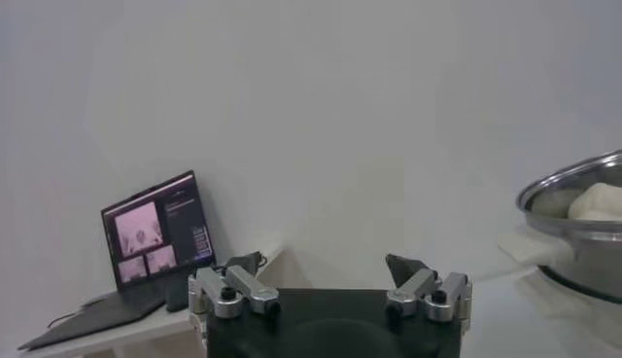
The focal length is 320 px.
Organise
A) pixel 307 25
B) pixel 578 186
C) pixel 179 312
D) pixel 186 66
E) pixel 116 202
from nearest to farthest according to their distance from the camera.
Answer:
pixel 578 186
pixel 179 312
pixel 307 25
pixel 186 66
pixel 116 202

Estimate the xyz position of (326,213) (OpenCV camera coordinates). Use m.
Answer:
(0.032, 0.079, 0.768)

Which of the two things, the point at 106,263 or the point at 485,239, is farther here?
the point at 106,263

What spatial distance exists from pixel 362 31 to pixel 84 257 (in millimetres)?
1098

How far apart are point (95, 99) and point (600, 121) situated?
1.248m

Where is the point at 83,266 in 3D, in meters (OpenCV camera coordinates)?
(-0.765, 0.284, 1.054)

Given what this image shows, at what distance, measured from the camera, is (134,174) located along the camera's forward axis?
0.943 m

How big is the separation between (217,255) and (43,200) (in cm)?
70.3

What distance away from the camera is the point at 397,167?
27.70 inches

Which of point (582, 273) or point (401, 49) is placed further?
point (401, 49)

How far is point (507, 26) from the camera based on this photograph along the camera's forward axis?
60.8cm

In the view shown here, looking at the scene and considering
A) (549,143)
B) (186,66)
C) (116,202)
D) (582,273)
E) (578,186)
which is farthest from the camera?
(116,202)

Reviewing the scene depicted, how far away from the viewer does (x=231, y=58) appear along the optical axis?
2.644 ft

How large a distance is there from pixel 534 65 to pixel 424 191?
12.31 inches

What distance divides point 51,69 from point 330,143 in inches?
37.39

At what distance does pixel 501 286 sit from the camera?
24.33 inches

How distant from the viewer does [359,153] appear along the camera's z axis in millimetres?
727

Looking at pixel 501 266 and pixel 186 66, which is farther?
pixel 186 66

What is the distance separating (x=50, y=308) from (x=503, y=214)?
57.82 inches

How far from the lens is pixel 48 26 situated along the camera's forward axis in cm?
98.7

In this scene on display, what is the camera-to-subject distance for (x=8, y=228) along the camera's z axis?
1165 mm

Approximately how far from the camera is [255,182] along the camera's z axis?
82.0 cm

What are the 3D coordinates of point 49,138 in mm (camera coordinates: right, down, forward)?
(-868, -138, 1041)
